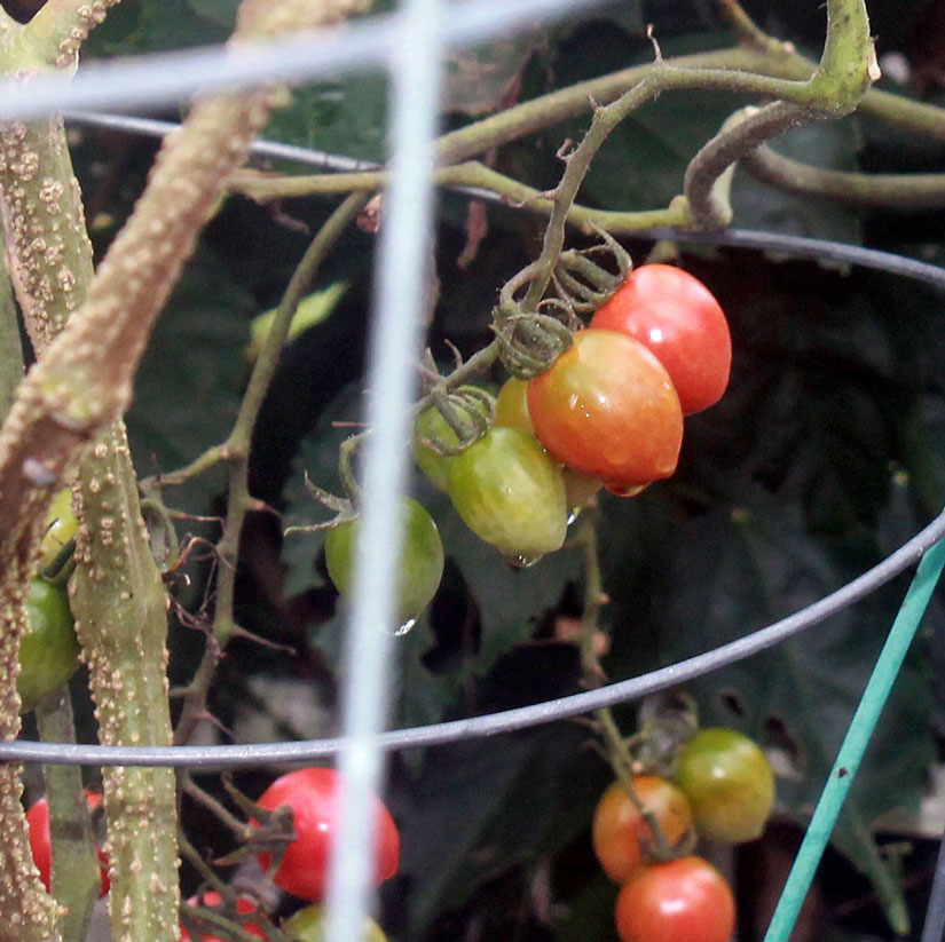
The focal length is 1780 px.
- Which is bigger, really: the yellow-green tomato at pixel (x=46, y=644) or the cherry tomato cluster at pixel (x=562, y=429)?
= cherry tomato cluster
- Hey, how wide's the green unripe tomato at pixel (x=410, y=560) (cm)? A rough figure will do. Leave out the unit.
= 3
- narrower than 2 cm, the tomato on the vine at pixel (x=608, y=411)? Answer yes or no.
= no
